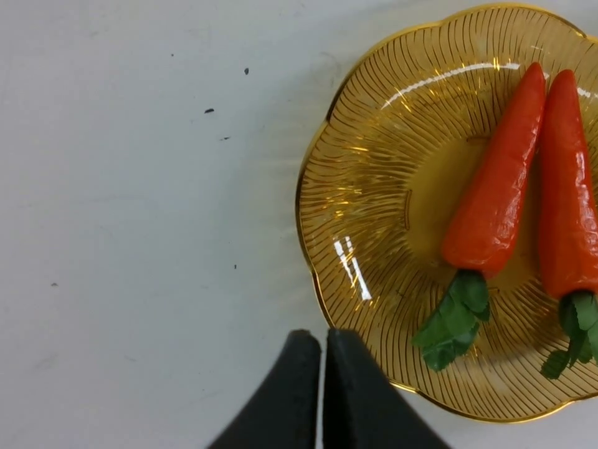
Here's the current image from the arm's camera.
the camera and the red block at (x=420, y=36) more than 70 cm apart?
I can't tell, because I don't see any red block.
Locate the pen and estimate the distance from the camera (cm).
I can't tell, because I don't see any pen.
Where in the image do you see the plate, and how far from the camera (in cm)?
(x=377, y=188), 37.2 cm
